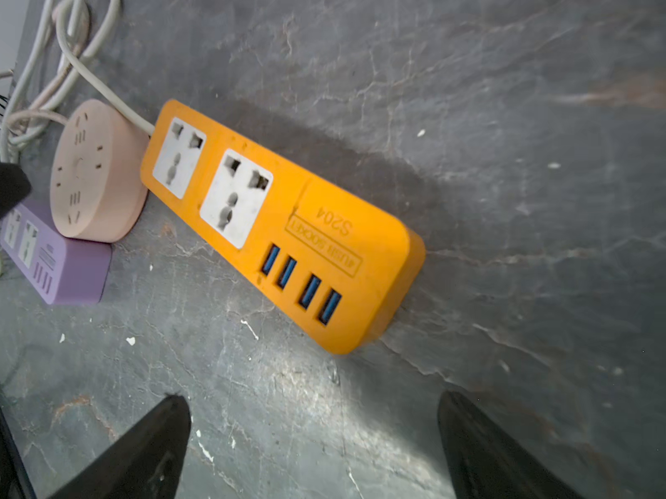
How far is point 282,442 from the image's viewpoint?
135 mm

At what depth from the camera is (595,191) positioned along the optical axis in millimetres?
95

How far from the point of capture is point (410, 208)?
0.392 feet

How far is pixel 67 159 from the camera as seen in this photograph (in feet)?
0.685

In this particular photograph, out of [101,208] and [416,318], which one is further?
[101,208]

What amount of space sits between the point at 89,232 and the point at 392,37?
0.229m

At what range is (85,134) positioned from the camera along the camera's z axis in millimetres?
199

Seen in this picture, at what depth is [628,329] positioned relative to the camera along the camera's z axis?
0.089 meters

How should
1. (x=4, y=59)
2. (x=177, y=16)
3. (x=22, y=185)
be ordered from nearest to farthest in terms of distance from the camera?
(x=22, y=185), (x=177, y=16), (x=4, y=59)

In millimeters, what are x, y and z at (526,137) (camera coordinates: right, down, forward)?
(68, -37, 104)

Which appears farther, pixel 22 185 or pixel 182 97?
pixel 182 97

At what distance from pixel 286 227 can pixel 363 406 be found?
7.8 centimetres

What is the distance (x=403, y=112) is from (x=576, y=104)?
5.7cm

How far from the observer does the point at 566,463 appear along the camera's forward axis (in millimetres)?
92

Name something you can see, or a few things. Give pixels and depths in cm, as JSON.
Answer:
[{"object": "purple strip", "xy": [56, 255], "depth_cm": 19.8}, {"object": "round pink socket", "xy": [99, 173], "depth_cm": 18.3}]

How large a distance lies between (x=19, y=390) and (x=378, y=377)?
404 millimetres

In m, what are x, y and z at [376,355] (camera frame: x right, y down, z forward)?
(0.018, 0.042, 0.120)

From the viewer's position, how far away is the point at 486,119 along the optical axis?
0.110 meters
